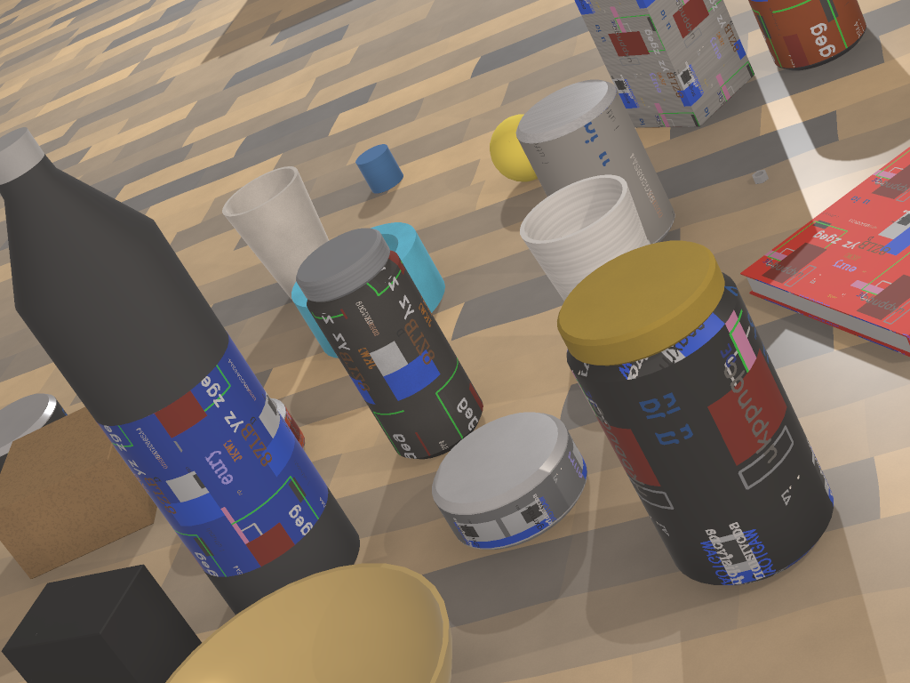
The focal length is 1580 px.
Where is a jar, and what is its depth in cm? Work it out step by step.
Location: (389, 343)
Edge pixels: (346, 371), (434, 318)
Size in pixels = sqrt((434 - 346)**2 + (371 - 318)**2) = 103 px
Physical size ~ 6.2 cm
Depth = focal length * physical size / size in pixels = 1580 * 6.2 / 103 = 95.1 cm
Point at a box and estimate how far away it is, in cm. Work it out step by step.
Location: (101, 631)
Edge pixels: (19, 623), (187, 623)
Size in pixels = 187 - 19 = 168 px
Physical size ~ 9.6 cm
Depth = focal length * physical size / size in pixels = 1580 * 9.6 / 168 = 90.3 cm
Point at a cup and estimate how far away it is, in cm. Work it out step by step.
Location: (277, 222)
Edge pixels: (255, 254), (313, 207)
Size in pixels = sqrt((313 - 255)**2 + (254 - 207)**2) = 75 px
Physical size ~ 6.0 cm
Depth = focal length * physical size / size in pixels = 1580 * 6.0 / 75 = 126.4 cm
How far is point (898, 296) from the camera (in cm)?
87.0
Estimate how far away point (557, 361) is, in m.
1.020
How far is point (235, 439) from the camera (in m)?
0.875
